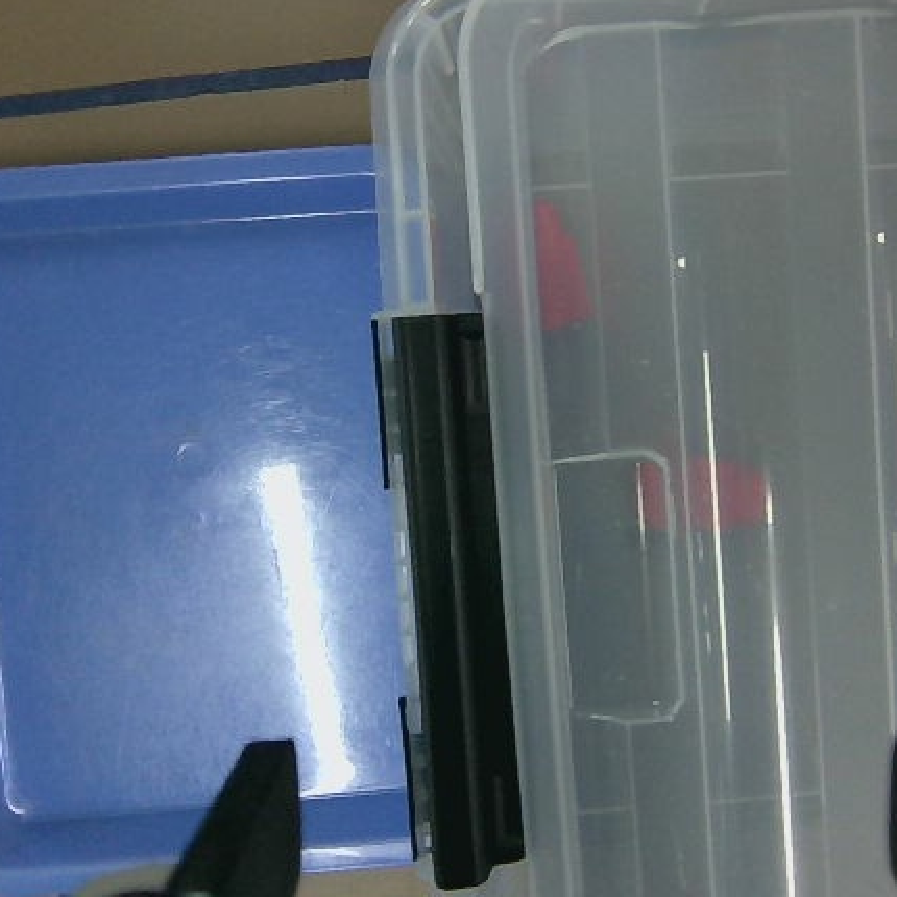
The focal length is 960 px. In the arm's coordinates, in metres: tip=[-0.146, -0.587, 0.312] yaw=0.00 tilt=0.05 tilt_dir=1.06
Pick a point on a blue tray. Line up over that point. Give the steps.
Blue tray: at (117, 353)
Going straight down, the gripper lands at: (533, 481)
Gap right in the image ≈ -0.197 m
Gap up in the image ≈ 0.064 m
Image right, in the arm's axes = (cos(yaw), sin(yaw)) = (cos(0.00), sin(0.00)) = (1.000, 0.000)
Image up, in the arm's axes = (-sin(yaw), cos(yaw)) = (0.000, 1.000)
Move = gap right × image right + gap up × image up = -0.197 × (1.000, 0.000) + 0.064 × (0.000, 1.000) = (-0.197, 0.064) m
Target = tip + move = (-0.146, -0.587) + (-0.197, 0.064) = (-0.343, -0.523) m
Length of the move = √((-0.197)² + 0.064²) = 0.207 m
Lined up before the move (within 0.02 m)? 0.207 ≥ 0.02, so no
